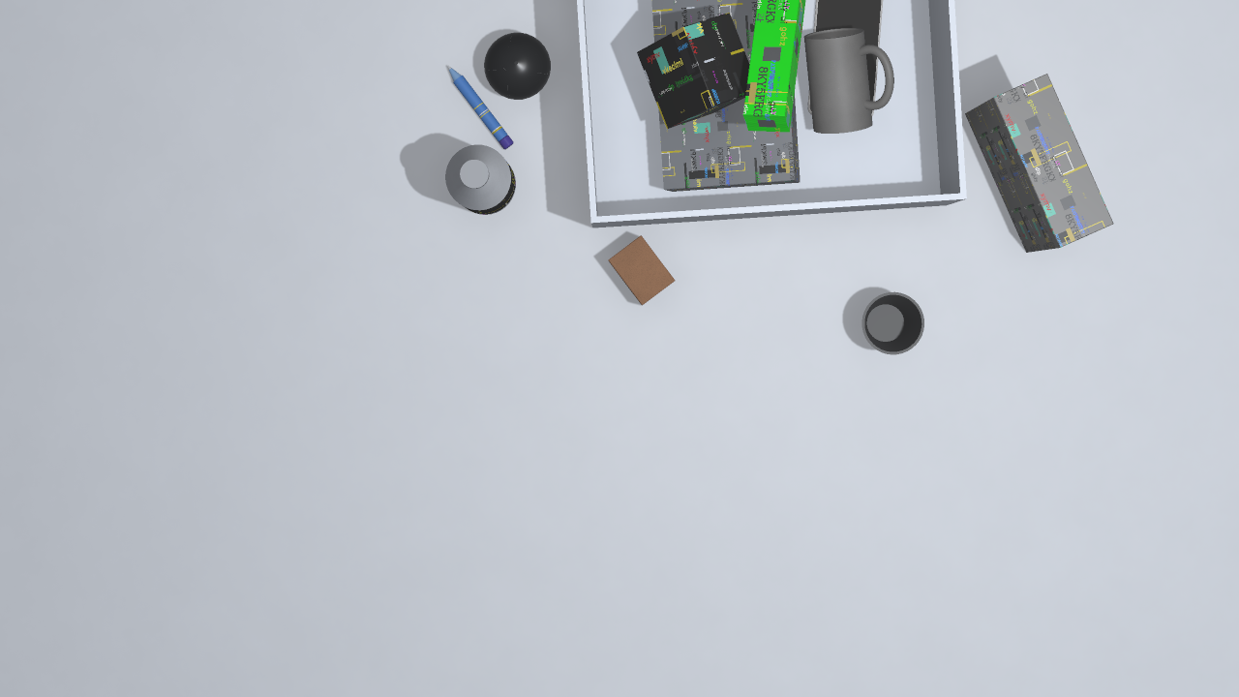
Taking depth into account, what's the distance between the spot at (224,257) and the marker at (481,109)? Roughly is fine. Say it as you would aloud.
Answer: One foot
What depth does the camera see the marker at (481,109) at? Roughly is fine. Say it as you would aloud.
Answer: Ten feet
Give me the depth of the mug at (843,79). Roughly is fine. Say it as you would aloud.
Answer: Nine feet
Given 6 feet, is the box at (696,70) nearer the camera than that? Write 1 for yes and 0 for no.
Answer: 0
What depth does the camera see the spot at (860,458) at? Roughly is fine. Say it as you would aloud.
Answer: Ten feet
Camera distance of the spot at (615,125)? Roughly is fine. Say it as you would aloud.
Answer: Ten feet
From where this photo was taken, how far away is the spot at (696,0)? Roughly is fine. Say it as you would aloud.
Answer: Nine feet
